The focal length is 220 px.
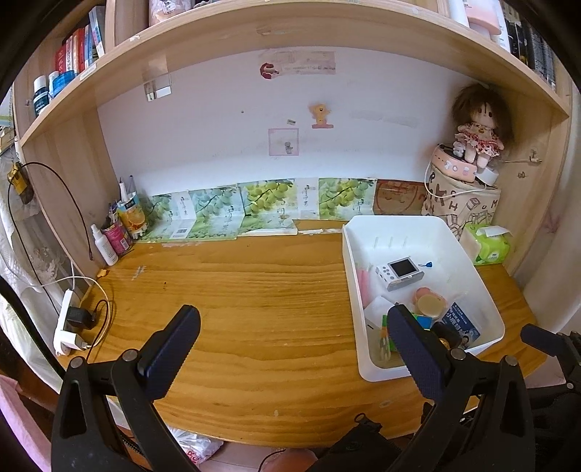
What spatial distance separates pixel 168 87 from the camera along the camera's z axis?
0.395 meters

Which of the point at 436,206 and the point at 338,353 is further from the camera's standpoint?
the point at 436,206

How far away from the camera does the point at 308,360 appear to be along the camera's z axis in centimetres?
31.4

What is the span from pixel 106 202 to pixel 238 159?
44.2 cm

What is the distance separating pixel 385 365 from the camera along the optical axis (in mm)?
285

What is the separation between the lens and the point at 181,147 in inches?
19.94

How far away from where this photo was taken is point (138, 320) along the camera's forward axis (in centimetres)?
37.1

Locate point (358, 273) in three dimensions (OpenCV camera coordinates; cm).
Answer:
(12.8, 5.9, 41.1)

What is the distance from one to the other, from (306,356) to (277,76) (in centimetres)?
56.0

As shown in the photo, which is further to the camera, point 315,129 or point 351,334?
point 315,129

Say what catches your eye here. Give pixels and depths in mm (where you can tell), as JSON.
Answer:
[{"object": "white bin", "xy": [448, 257], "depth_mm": 397}, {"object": "power strip", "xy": [62, 320]}, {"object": "wooden desk", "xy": [254, 291], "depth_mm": 428}]

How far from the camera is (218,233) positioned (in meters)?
0.580

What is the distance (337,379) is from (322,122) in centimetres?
52.0

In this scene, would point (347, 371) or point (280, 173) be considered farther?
point (280, 173)

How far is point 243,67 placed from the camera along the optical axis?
1.253 feet

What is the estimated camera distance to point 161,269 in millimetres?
486

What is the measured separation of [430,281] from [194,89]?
2.284 ft

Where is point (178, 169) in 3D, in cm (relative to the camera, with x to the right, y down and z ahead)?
(-31.7, -20.5, 54.7)
